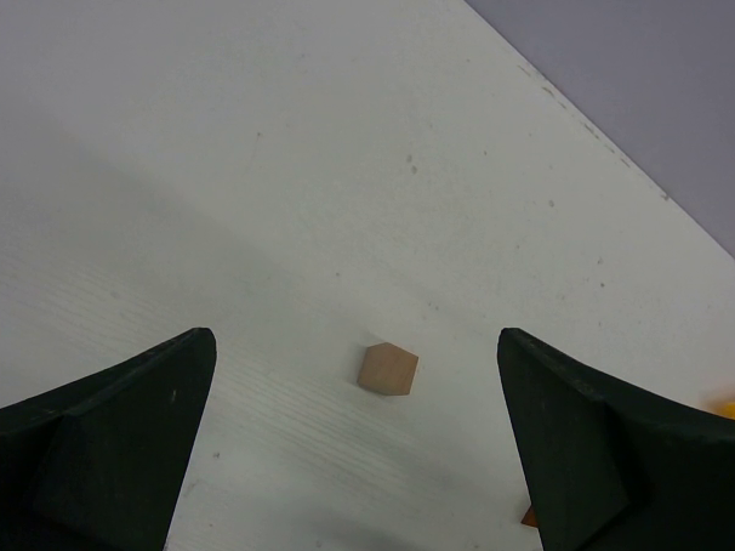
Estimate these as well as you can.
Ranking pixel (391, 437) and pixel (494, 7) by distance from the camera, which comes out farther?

It would be pixel (494, 7).

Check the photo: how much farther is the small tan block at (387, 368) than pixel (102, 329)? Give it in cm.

Just about 6.2 cm.

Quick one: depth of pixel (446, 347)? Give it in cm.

About 40.8 cm.

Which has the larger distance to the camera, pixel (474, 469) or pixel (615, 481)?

That's pixel (474, 469).

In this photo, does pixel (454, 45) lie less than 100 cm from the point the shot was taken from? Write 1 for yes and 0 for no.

1

